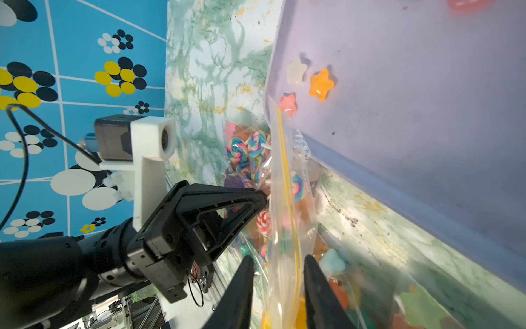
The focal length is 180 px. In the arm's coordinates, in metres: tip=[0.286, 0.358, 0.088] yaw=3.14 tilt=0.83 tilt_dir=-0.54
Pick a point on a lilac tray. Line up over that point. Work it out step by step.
Lilac tray: at (417, 125)
Spot straight below the gripper: (340, 220)
Error right in the picture ≈ 0.048 m
Error up in the picture ≈ 0.070 m
Picture right, in the arm's axes = (cos(yaw), sin(yaw)) = (cos(3.14), sin(3.14)) = (-1.000, 0.002)
Picture up, in the arm's axes = (-sin(yaw), cos(yaw)) = (-0.002, -1.000)
Move = error right × picture right + error up × picture up = 0.048 × (-1.000, 0.002) + 0.070 × (-0.002, -1.000) = (-0.048, -0.070) m
Goal = tip + move = (0.286, 0.358) + (-0.048, -0.070) = (0.238, 0.288) m
Distance to move = √((-0.048)² + (-0.070)²) = 0.085 m
Lined up before moving (within 0.02 m)? 0.085 ≥ 0.02, so no
